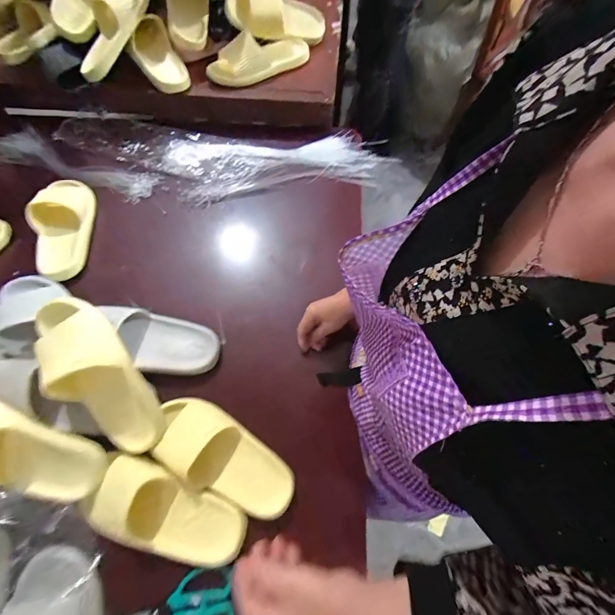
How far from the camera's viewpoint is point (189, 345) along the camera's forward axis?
58.4 cm

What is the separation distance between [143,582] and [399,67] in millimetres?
1930

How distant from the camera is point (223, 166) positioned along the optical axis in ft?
2.577

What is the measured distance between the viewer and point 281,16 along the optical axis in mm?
808

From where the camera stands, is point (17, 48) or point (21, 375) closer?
point (21, 375)

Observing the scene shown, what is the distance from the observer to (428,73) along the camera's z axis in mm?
1545

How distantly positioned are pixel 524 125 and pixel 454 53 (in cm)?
179.1

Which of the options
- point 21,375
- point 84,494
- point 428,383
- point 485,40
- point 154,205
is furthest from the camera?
point 485,40

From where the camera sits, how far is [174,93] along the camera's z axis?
0.795 m

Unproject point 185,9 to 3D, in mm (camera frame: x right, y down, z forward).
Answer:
(-304, -743, 835)

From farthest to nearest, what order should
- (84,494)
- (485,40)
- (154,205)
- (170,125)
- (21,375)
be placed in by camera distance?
(485,40), (170,125), (154,205), (21,375), (84,494)

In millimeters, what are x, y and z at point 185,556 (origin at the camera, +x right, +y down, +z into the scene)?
(-165, 338, 453)

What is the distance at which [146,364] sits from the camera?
0.556 meters

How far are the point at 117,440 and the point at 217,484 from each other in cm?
16.2

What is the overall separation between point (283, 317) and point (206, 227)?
269 millimetres

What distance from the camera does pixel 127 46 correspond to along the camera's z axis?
2.390ft

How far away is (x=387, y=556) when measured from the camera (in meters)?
0.499

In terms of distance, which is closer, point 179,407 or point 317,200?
point 179,407

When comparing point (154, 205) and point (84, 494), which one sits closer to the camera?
point (84, 494)

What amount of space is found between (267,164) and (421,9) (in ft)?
4.317

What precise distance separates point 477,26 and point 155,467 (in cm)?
202.8

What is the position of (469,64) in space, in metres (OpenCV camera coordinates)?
(0.731, -1.098, 1.515)

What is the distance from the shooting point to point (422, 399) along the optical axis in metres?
0.248
